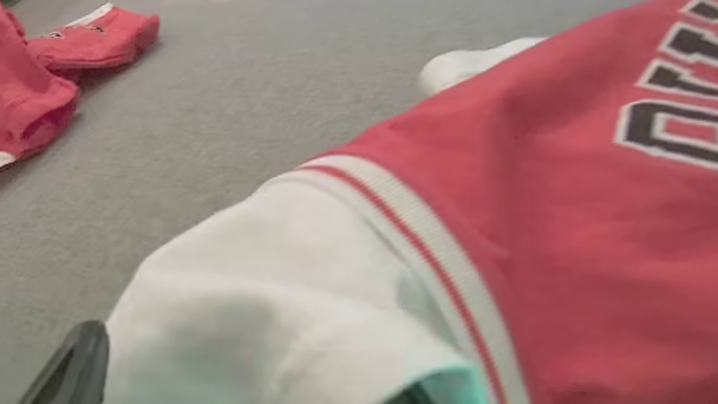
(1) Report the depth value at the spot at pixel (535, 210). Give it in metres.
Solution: 0.167
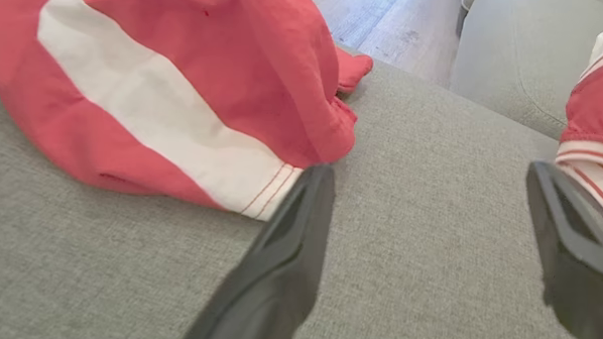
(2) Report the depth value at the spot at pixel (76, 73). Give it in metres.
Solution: 0.241
